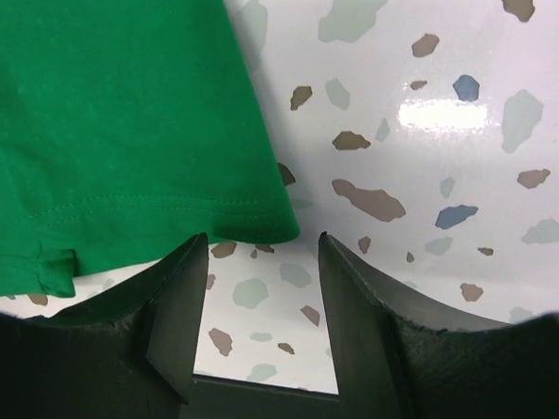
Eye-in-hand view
(1) Measured only along the gripper's pointing direction, how far away from the fingertips is the green t-shirt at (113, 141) in centimeters?
Solution: 3.3 cm
(2) Is the green t-shirt to your left, gripper-wise?
Solution: Yes
